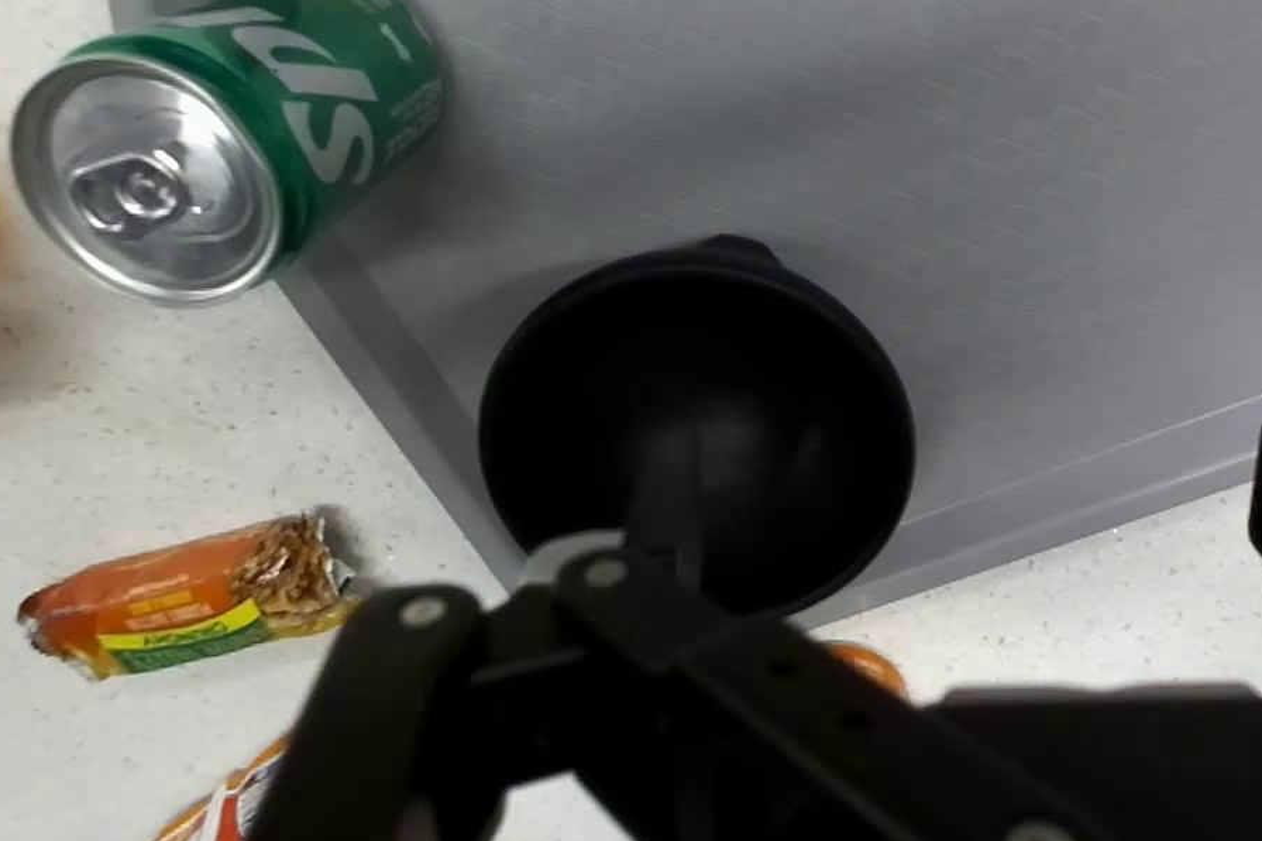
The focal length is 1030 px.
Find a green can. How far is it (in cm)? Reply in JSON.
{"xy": [215, 123], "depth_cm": 20.3}
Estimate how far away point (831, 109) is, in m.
0.305
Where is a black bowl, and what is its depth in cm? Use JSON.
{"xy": [691, 377], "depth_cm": 32.9}
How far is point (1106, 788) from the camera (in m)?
0.083
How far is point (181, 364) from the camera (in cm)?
35.2
